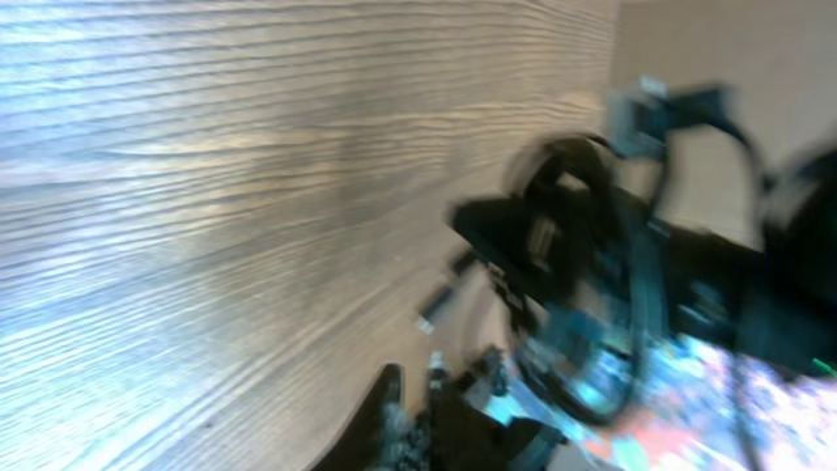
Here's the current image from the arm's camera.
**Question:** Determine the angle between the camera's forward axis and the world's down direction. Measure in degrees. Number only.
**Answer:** 54

